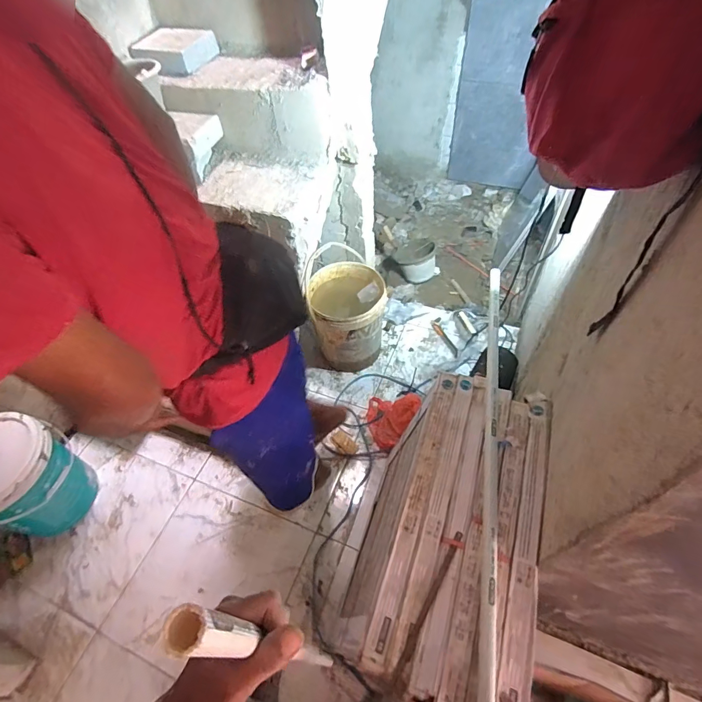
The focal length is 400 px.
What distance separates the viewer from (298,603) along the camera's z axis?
1248mm

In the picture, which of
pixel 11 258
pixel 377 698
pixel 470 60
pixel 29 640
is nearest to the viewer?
pixel 11 258

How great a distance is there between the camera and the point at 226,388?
0.624m

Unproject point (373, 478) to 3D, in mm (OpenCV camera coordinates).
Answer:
(82, 462, 1458)

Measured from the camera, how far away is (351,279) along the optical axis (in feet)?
5.595

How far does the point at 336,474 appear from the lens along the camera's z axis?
1.498 metres

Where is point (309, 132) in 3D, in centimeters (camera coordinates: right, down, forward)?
(-14.4, -75.9, 139.8)

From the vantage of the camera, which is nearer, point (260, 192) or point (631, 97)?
point (631, 97)

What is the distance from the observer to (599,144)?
1.674 ft

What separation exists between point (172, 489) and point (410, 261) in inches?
59.79

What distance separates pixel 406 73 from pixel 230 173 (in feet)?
5.270

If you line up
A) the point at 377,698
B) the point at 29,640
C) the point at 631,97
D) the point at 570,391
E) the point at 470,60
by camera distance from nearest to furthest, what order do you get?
the point at 631,97 → the point at 570,391 → the point at 377,698 → the point at 29,640 → the point at 470,60

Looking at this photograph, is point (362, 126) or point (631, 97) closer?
point (631, 97)

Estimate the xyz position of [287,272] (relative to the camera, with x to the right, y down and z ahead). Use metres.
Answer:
(-0.106, -0.130, 0.668)

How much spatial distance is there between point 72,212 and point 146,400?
192 mm

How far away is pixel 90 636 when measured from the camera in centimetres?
120.7

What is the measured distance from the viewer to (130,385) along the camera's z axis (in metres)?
0.399

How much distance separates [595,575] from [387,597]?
1.138 ft

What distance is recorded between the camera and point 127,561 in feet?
4.397

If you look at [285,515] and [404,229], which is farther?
[404,229]

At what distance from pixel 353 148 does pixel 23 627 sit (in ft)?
6.306

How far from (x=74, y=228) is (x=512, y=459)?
843mm

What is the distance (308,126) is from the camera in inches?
54.54
